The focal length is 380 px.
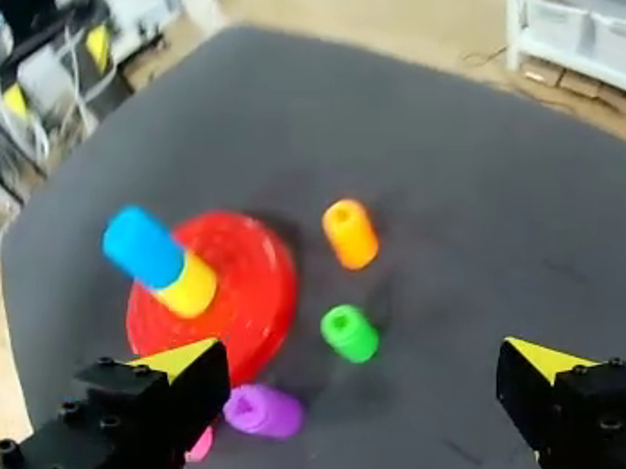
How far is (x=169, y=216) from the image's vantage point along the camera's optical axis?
1.395 feet

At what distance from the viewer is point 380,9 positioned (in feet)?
6.886

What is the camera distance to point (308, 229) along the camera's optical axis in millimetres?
351

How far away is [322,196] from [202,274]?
0.139 meters

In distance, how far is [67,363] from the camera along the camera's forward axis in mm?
358

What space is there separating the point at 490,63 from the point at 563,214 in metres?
1.572

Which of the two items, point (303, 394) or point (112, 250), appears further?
point (303, 394)

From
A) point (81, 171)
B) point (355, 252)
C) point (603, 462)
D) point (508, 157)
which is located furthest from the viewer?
point (81, 171)

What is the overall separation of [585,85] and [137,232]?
162.8 cm

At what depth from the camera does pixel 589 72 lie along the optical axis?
1.100m

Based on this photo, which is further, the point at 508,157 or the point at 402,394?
the point at 508,157

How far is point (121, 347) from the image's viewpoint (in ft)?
1.136

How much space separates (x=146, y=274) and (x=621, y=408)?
0.899 ft

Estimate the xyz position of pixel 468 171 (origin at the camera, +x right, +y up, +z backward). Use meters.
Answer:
(0.144, 0.059, -0.331)

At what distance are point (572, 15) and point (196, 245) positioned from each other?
1.507m

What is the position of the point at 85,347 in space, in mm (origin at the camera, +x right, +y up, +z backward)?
(-262, -129, -362)

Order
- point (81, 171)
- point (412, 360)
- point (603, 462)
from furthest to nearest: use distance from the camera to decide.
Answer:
point (81, 171) > point (412, 360) > point (603, 462)

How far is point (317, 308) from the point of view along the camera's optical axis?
0.306 metres

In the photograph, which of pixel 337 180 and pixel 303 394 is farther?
pixel 337 180

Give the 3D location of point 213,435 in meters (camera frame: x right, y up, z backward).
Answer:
(-0.086, -0.161, -0.270)

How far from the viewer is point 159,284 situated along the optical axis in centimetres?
27.0

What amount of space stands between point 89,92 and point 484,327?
84.50 inches

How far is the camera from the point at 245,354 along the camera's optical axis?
27.7cm
